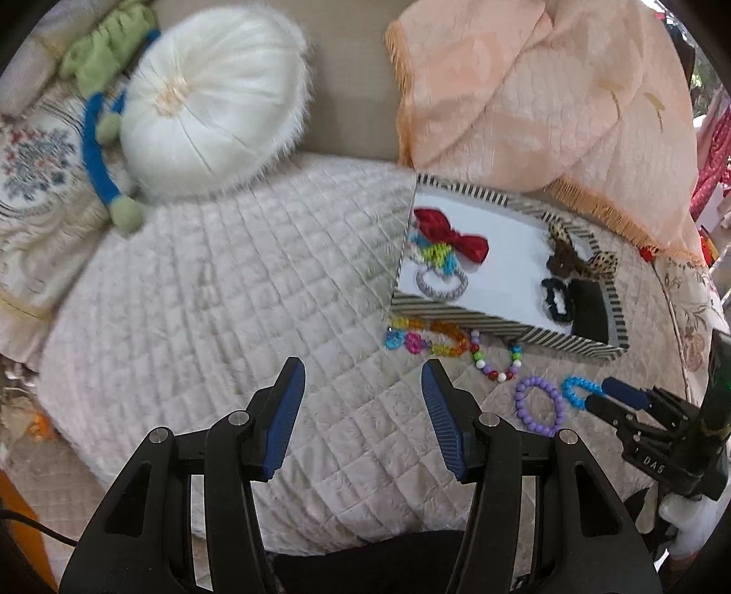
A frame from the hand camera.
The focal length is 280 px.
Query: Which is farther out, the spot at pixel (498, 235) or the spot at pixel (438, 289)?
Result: the spot at pixel (498, 235)
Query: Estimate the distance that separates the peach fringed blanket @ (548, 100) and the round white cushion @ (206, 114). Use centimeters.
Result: 53.9 cm
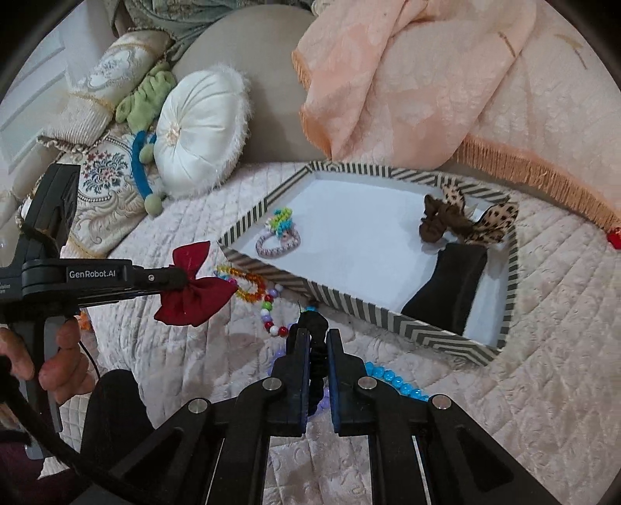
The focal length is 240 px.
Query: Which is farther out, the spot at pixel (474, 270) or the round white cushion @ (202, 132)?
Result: the round white cushion @ (202, 132)
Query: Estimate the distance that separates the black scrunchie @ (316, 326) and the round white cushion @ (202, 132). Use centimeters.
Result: 52.9 cm
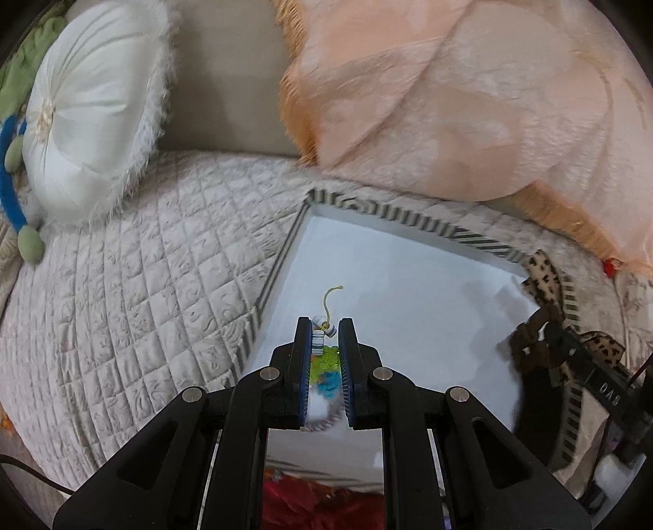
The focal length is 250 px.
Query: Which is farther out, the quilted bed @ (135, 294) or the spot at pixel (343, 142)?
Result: the spot at pixel (343, 142)
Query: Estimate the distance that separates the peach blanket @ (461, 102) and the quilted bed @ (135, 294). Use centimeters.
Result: 39.5 cm
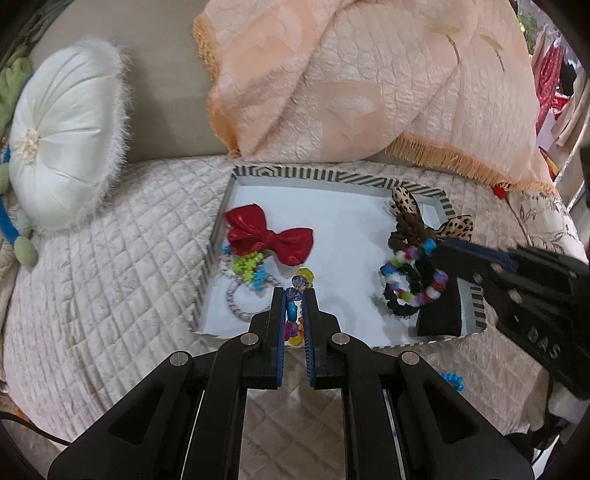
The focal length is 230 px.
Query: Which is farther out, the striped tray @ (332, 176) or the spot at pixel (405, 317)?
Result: the striped tray @ (332, 176)
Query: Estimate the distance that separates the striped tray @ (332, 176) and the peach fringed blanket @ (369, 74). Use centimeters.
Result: 17.4 cm
